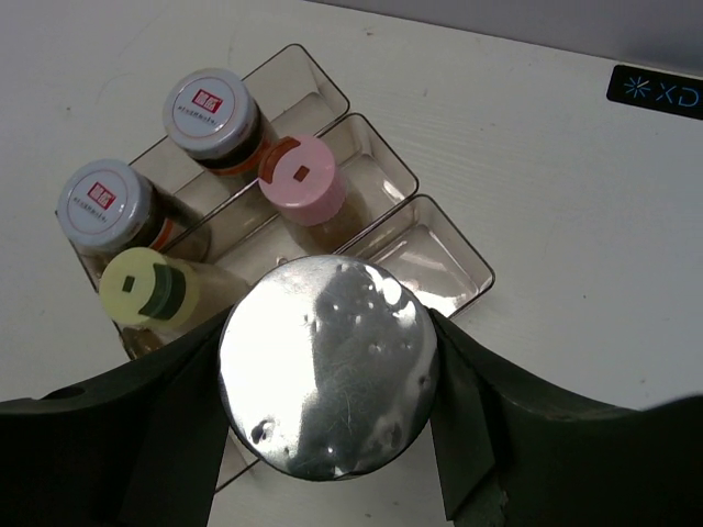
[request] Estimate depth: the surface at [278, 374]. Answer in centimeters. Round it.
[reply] 11
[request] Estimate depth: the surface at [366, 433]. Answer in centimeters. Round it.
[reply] 10
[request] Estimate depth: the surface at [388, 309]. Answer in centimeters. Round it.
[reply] 11
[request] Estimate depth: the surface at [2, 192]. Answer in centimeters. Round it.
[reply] 42
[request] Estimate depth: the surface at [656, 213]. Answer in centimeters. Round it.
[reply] 32
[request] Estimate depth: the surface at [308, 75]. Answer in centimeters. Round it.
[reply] 36
